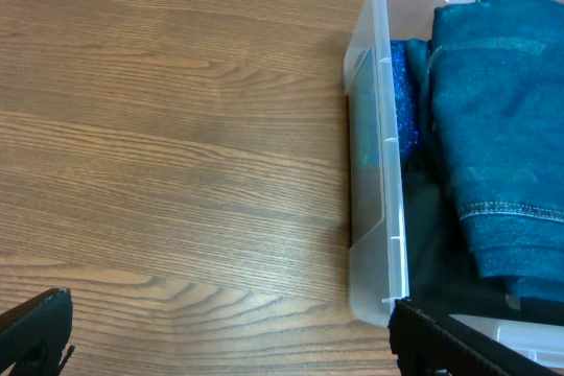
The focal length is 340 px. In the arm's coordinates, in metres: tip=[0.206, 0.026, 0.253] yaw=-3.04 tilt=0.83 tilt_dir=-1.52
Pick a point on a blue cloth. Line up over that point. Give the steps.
Blue cloth: at (494, 84)
Spot straight below the gripper: (216, 316)
Gap right in the image ≈ 0.254 m
Gap up in the image ≈ 0.207 m
Image right, in the arm's axes = (cos(yaw), sin(yaw)) = (cos(-3.04), sin(-3.04)) = (-0.995, -0.101)
Image up, in the arm's axes = (-sin(yaw), cos(yaw)) = (0.101, -0.995)
Move = gap right × image right + gap up × image up = 0.254 × (-0.995, -0.101) + 0.207 × (0.101, -0.995) = (-0.232, -0.232) m
New position = tip + move = (0.206, 0.026) + (-0.232, -0.232) = (-0.026, -0.206) m
Distance to move = √((-0.232)² + (-0.232)²) = 0.328 m
Lined up before the move (within 0.02 m)? 0.328 ≥ 0.02, so no
